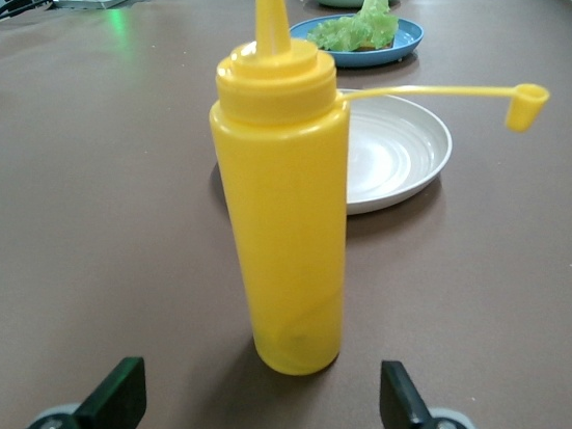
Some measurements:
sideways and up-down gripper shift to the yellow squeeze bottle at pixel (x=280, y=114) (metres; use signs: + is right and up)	+0.007, +0.096
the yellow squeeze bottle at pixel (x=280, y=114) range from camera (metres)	0.116
